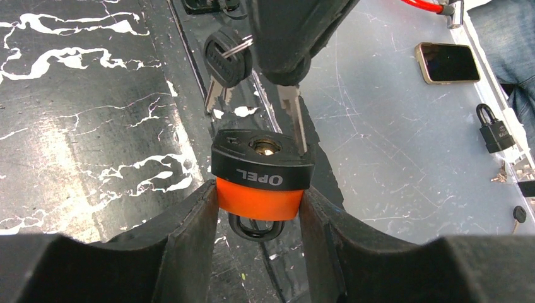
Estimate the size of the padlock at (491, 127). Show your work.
Physical span ≈ 9.2 cm
Edge pixels: (480, 103), (503, 150)
Span in pixels = √((503 - 480)² + (150 - 103)²) = 52 px
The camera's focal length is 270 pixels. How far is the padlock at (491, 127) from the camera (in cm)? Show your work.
Distance from the camera = focal length · physical span / span in pixels = 270 · 9.2 / 52 = 47.8 cm
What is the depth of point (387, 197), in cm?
37.3
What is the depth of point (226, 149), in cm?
11.5
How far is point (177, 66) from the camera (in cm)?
30.2
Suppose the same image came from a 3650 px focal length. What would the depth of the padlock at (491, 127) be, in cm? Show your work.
Distance from the camera = focal length · physical span / span in pixels = 3650 · 9.2 / 52 = 645.8 cm
